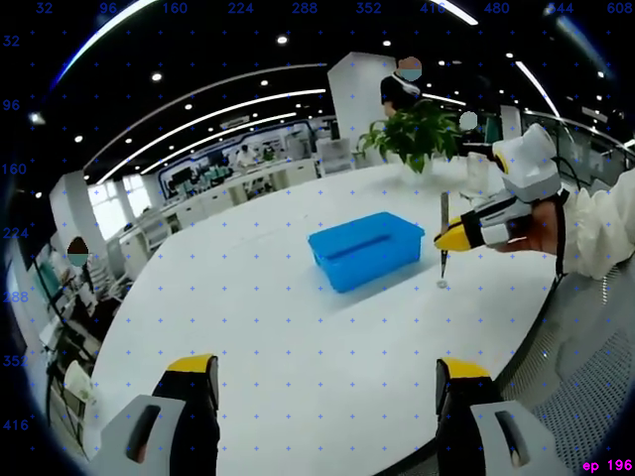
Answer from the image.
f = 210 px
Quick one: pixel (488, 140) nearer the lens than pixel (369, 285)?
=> Nope.
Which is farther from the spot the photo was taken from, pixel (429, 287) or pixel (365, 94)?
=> Pixel (365, 94).
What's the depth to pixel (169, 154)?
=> 399.2 centimetres.
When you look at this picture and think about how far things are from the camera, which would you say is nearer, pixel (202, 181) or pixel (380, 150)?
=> Pixel (380, 150).
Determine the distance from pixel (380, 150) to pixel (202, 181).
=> 532.8 centimetres.
